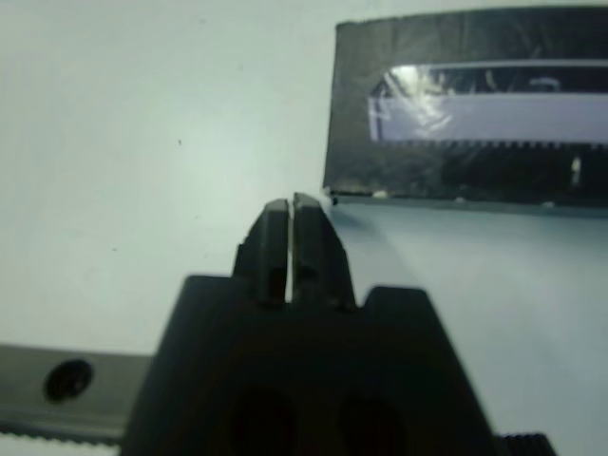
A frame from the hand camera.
Question: how far between the lid at (475, 105) and the spot at (451, 225)
Roughly is fine.
Answer: 4 cm

Question: depth from camera for the lid at (475, 105)
Roughly is fine.
Answer: 8 cm

Question: How far away does the spot at (516, 406) sit from the point where this was shot? Roughly is fine.
Answer: 10 cm

Question: Q: distance between the spot at (320, 155) and the spot at (44, 45)? Roughly is fine.
Answer: 18 cm

Question: How much distance lies between the spot at (29, 134) and the spot at (237, 201), point to point? Roughly is fine.
Answer: 14 cm

Question: Next: the spot at (451, 225) or the spot at (408, 182), which is closer to the camera?
Answer: the spot at (408, 182)

